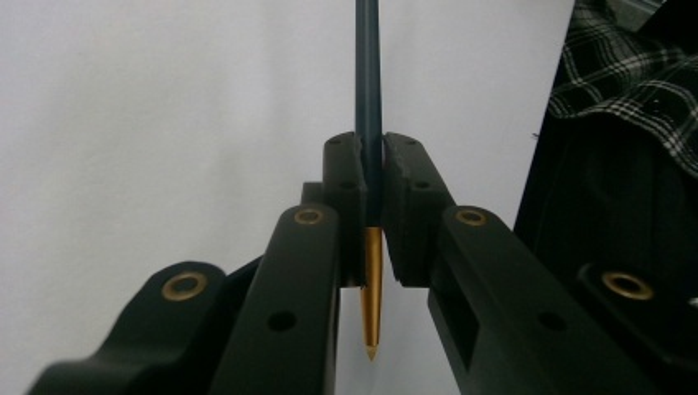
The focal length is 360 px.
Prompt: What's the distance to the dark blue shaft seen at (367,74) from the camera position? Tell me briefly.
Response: The dark blue shaft seen at (367,74) sits about 12 cm away.

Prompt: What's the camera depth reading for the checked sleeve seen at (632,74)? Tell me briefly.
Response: That's 22 cm.

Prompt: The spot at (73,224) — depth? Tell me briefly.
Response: Somewhere near 15 cm.

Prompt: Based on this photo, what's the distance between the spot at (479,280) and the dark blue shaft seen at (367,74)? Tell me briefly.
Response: 8 cm or so.

